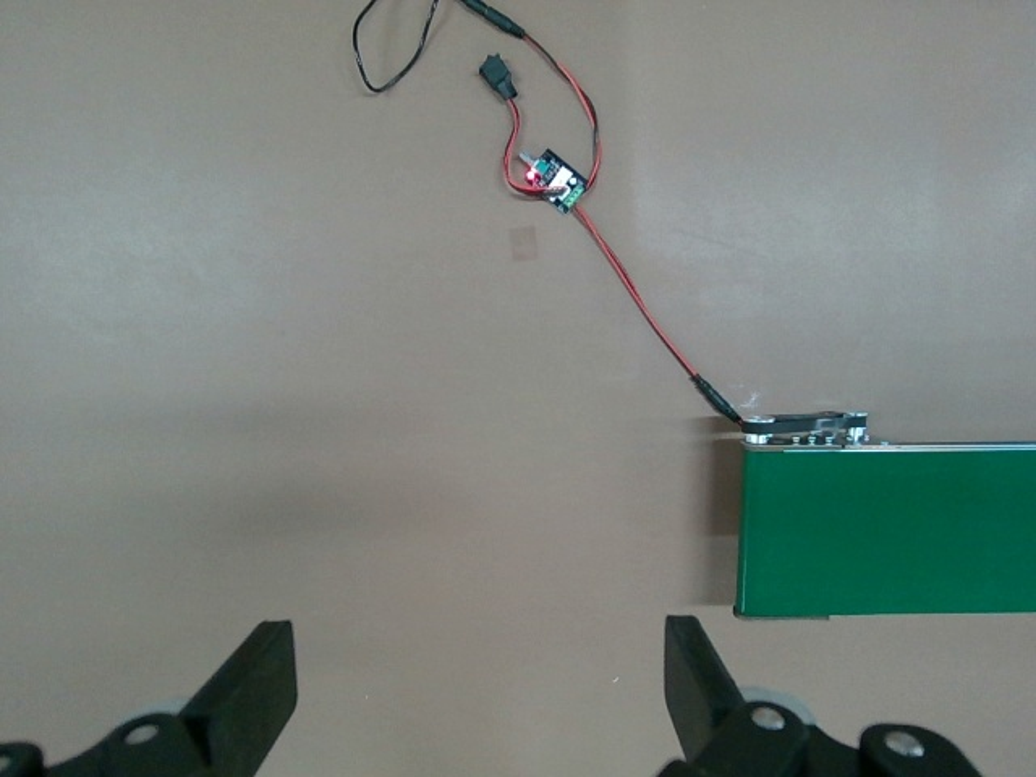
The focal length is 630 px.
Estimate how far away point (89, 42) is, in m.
0.540
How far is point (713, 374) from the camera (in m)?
0.592
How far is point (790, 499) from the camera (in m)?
0.540
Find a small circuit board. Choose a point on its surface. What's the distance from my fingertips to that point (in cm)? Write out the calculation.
Where the fingertips would meet: at (483, 632), depth ~ 16.4 cm
Small circuit board: at (547, 170), depth ~ 55.5 cm
Ahead = object depth - fingertip depth = 55.5 - 16.4 = 39.1 cm
Right of the fingertips ~ 3.2 cm
Down from the fingertips ~ -26.2 cm
Straight-line distance = sqrt(ahead**2 + right**2 + down**2) = sqrt(39.1**2 + 3.2**2 + (-26.2)**2) = 47.2 cm
